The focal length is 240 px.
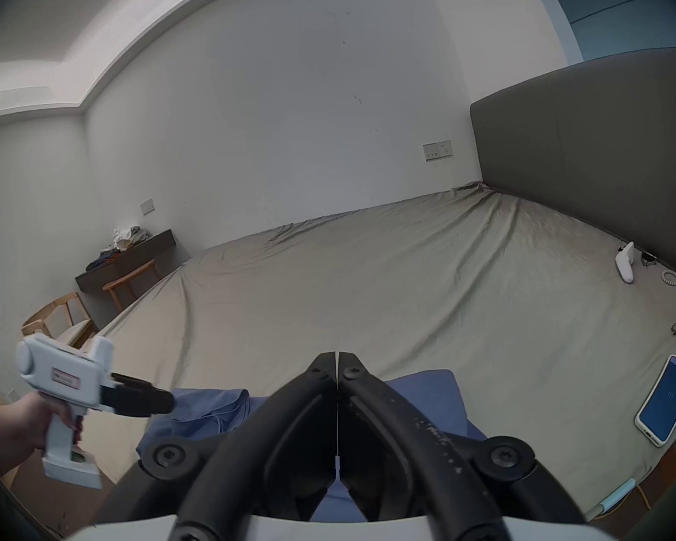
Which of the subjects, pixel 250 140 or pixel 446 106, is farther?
pixel 250 140

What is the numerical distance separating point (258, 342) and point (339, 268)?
13.88 inches

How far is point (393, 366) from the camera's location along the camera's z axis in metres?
0.361

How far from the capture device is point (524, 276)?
0.442 m

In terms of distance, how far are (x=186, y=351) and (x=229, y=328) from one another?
13.5 cm

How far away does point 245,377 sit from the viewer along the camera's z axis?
1.356ft

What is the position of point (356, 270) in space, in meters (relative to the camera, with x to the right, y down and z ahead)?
(0.053, 0.000, 0.709)

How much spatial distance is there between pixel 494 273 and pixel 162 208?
2.153 meters

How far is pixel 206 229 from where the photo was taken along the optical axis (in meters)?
1.619

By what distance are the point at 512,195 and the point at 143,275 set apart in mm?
2301

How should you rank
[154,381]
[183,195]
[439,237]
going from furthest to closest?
1. [183,195]
2. [439,237]
3. [154,381]

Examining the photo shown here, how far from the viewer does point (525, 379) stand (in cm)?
25.1

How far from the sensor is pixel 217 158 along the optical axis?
1387 mm

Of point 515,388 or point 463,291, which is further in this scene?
point 463,291

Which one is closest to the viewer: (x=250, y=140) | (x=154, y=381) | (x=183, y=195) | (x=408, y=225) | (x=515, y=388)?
(x=515, y=388)

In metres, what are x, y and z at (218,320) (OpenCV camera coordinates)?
(-0.346, 0.149, 0.644)

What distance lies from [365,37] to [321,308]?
1.536 meters

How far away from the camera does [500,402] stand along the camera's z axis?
24.0cm

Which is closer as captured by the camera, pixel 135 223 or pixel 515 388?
pixel 515 388

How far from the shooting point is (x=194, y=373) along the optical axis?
442mm

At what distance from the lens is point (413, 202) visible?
1271 millimetres

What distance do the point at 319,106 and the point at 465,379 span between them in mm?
1477

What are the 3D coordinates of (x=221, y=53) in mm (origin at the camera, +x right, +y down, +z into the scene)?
(-807, -1440, 1054)
